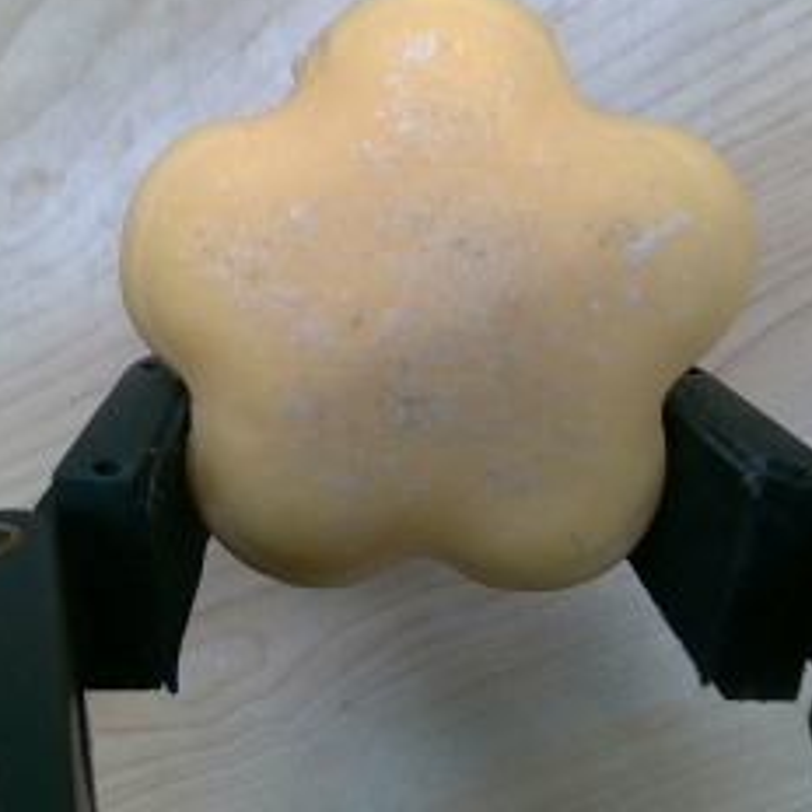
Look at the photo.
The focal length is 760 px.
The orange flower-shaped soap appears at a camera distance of sixty-eight millimetres.
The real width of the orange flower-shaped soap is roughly fifty-nine millimetres.
